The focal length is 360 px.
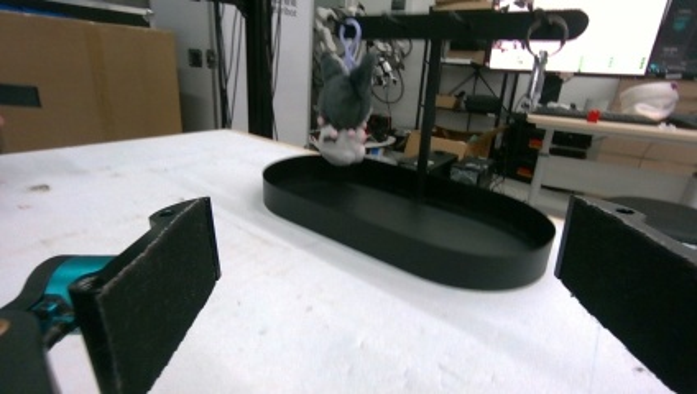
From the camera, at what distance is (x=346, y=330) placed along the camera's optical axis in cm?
21.0

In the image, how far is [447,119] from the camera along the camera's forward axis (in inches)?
121.38

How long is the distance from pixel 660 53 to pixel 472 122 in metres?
1.651

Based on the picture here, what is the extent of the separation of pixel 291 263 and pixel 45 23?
1.856 meters

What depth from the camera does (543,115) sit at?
1.321 meters

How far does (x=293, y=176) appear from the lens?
444 millimetres

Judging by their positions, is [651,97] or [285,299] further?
[651,97]

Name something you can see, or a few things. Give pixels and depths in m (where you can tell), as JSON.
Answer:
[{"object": "metal ring", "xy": [536, 33]}, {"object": "toy", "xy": [344, 99], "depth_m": 0.382}]

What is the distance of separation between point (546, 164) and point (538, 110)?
1.216 ft

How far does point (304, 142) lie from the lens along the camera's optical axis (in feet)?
9.051

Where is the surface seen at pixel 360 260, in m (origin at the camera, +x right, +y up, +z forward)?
(0.010, -0.050, 0.283)

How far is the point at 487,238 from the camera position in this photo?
0.331 meters

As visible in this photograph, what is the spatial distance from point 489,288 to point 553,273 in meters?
0.069

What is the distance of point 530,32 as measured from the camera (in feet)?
0.916

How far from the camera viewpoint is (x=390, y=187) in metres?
0.429

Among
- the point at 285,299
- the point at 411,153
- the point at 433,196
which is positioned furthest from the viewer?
the point at 411,153

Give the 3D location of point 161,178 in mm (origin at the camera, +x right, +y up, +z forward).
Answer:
(-227, 24, 433)

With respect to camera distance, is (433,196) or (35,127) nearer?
(433,196)
